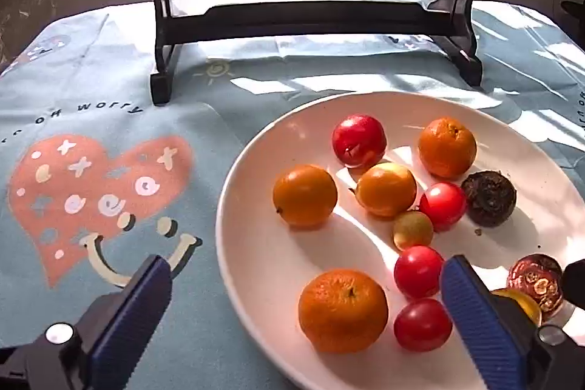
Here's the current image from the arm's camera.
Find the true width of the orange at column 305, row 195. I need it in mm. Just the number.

40

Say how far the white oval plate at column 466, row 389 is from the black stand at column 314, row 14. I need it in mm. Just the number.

374

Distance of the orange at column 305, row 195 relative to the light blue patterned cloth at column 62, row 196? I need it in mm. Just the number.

181

